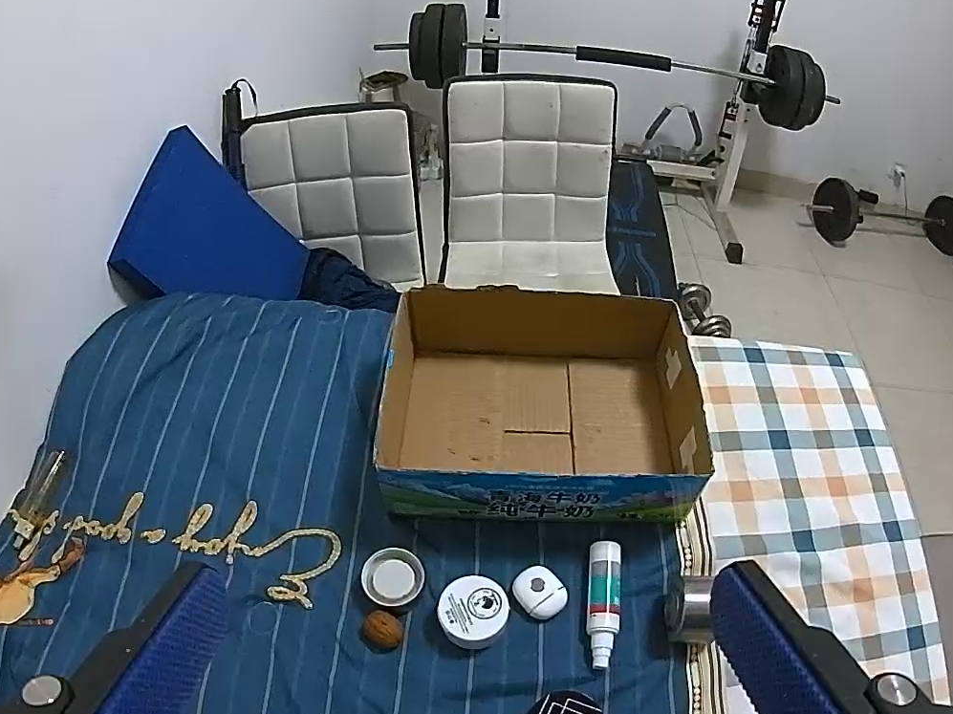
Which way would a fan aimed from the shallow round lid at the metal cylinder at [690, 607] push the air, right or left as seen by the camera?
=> Right
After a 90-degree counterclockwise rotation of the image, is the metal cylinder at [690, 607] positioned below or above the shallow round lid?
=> Above
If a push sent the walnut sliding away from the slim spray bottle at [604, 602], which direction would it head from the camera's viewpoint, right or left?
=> Left
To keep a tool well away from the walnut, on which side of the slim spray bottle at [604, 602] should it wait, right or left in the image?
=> Right
